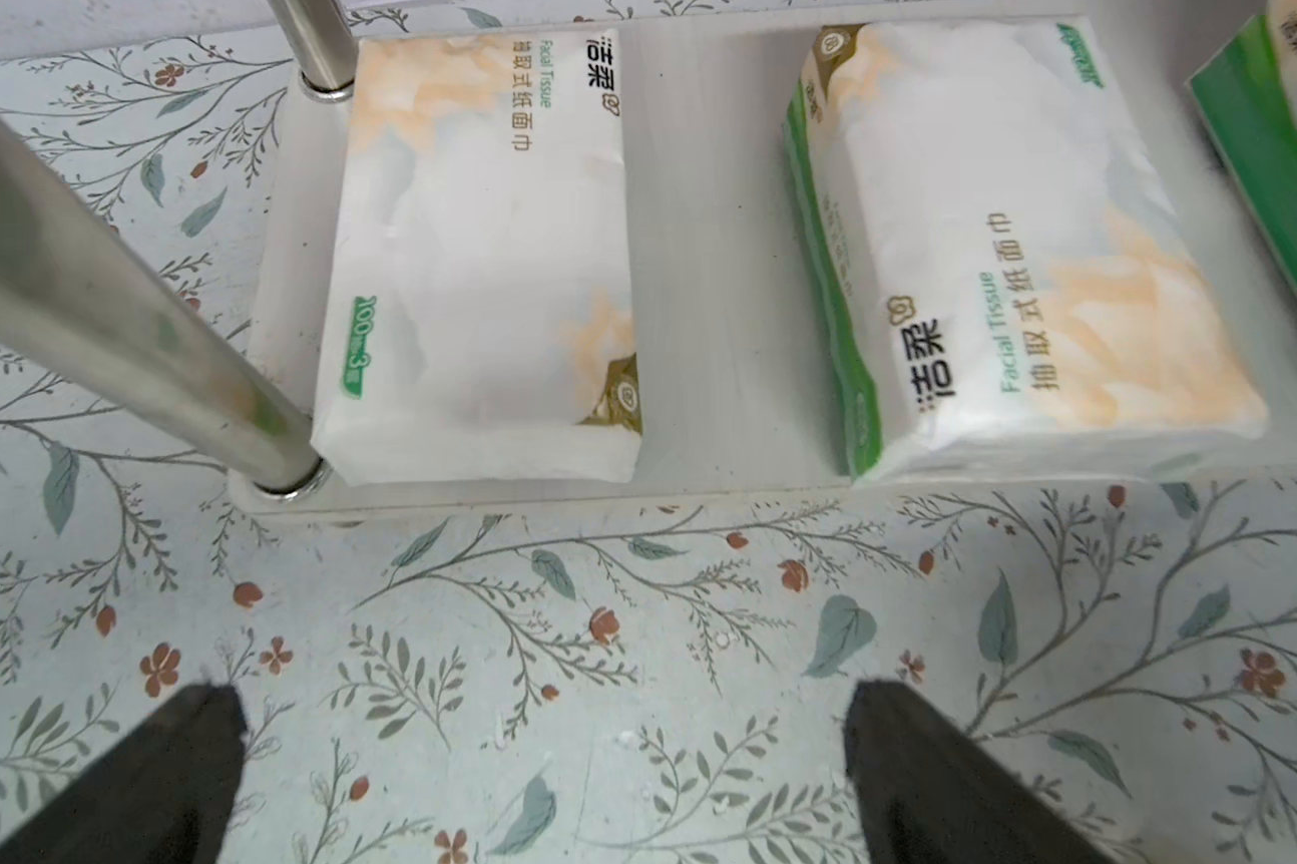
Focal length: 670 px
For this image, determine the depth of the white tissue pack at (477,341). -> 169 mm.
What would a ruler say the white tissue pack at (477,341) is, lengthwise? -> 132 mm.
Give me the width of the white tissue pack at (477,341), please. -> 80 mm.
